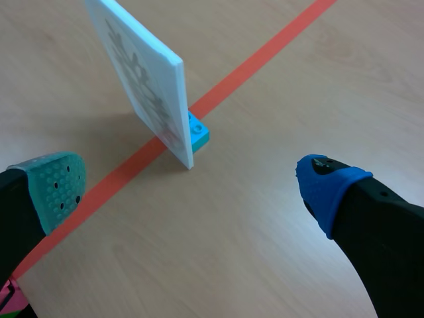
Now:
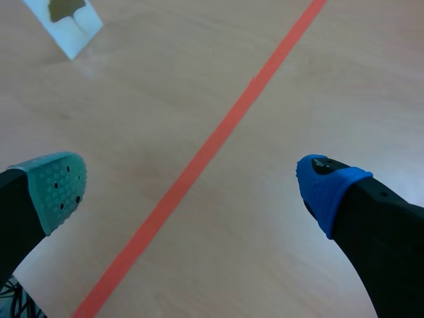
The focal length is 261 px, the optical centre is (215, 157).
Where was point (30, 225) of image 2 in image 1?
on the gripper
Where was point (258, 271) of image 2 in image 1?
[227, 242]
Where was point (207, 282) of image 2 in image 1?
[171, 244]
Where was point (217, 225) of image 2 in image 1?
[194, 188]
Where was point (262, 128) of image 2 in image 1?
[263, 97]
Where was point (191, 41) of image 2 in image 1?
out of view
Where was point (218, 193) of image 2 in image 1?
[202, 155]
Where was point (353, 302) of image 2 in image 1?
[316, 290]
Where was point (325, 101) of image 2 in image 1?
[335, 83]
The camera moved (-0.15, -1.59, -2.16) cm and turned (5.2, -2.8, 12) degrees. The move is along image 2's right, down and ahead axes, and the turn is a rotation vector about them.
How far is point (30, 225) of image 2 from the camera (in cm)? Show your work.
Same point in image 1: it moves with the camera, so can't triangulate
Depth by eye ≈ 8.4 cm
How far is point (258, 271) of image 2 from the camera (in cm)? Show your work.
Same point in image 1: (227, 242)
Lens distortion: small
Without the rotation = (227, 242) rotated by (-5.2, 2.8, -12) degrees = (261, 263)
Parallax in y = 263 − 271 = -8 px, too small to triangulate
Depth by eye ≈ 24.8 cm
